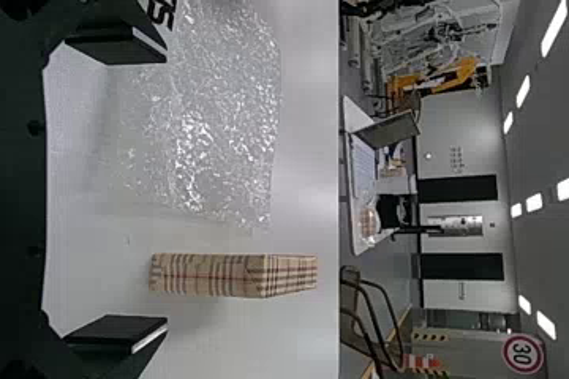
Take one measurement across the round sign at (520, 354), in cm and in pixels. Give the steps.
Actual size ≈ 45.3 cm
Edge pixels: (503, 354), (542, 354)
Apparent size = 542 − 503 = 39 px
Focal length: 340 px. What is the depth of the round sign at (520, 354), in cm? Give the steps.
Distance = focal length × actual size ÷ apparent size = 340 × 45.3 ÷ 39 = 394.9 cm
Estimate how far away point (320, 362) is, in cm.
59.5
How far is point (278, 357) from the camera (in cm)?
46.2
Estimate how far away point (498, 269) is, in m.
9.438
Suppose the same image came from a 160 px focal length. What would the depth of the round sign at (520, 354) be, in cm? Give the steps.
Distance = focal length × actual size ÷ apparent size = 160 × 45.3 ÷ 39 = 185.8 cm
